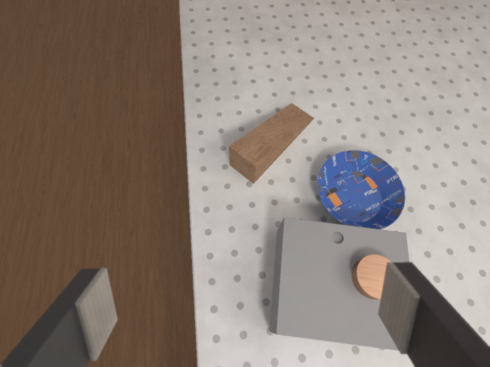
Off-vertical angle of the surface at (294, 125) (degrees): 71
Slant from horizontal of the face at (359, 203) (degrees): 0
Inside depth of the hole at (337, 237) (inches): 0.2
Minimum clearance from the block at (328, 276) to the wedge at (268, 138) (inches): 3.1
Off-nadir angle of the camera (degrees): 24
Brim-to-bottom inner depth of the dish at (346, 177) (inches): 1.1
